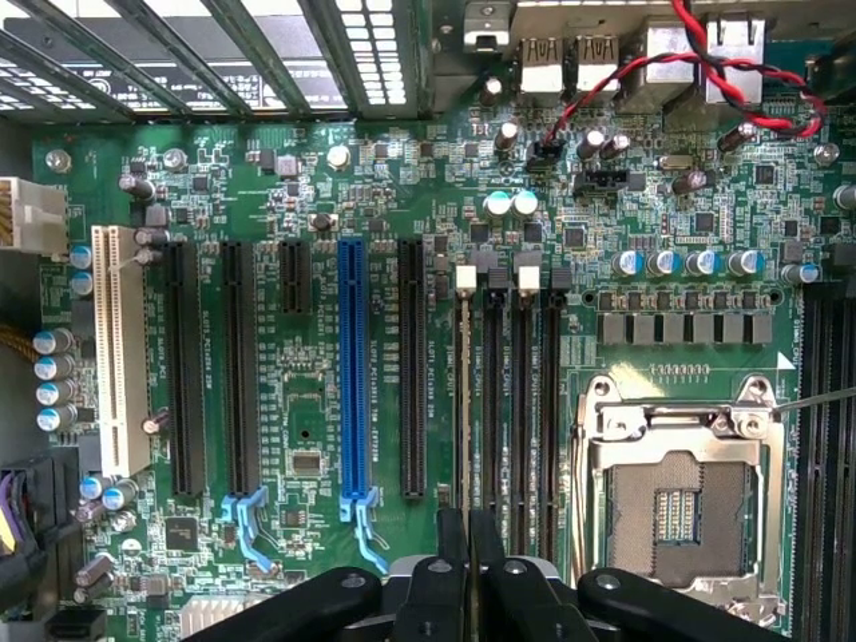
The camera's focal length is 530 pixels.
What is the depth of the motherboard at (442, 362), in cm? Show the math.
Physical size ≈ 26.9 cm
Edge pixels: (49, 368), (800, 357)
Size in the image = √((800 - 49)² + (368 - 357)²) = 751 px
Depth = focal length × physical size / size in the image = 530 × 26.9 / 751 = 19.0 cm
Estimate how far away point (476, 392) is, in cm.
19.1
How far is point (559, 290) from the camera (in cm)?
17.4
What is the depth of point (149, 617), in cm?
19.8
